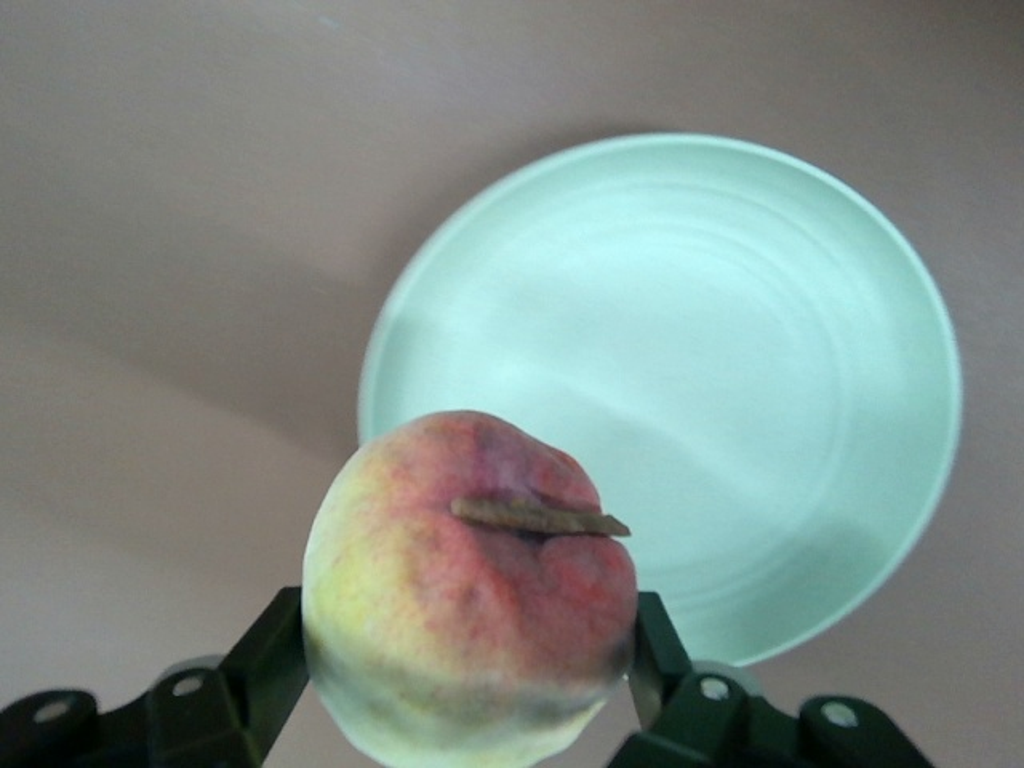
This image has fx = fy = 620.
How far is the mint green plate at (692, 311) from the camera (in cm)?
24.2
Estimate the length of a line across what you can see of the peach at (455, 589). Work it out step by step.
Actual span: about 6.9 cm
Opposite edges: (303, 589), (636, 589)
Apparent span = 636 - 303 = 333 px
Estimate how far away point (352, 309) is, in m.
0.256
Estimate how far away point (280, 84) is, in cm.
23.0
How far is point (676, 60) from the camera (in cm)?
22.0
